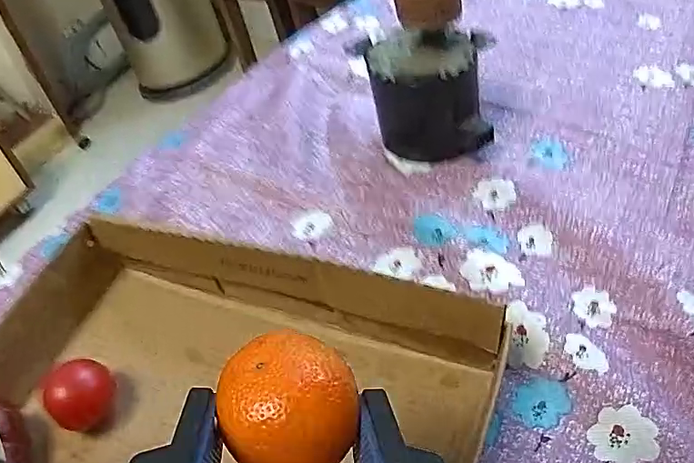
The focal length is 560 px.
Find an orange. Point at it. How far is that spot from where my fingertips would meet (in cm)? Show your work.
Where the fingertips would meet: at (287, 415), depth ≈ 12.9 cm
Orange: at (286, 391), depth ≈ 10.7 cm
Ahead = object depth − fingertip depth = 10.7 − 12.9 = -2.2 cm
Right of the fingertips ≈ -0.1 cm
Down from the fingertips ≈ -1.1 cm
Straight-line distance = √(ahead² + right² + down²) = √((-2.2)² + (-0.1)² + (-1.1)²) = 2.5 cm
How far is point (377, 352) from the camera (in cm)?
21.8
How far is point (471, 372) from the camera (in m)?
0.20
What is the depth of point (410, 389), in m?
0.20
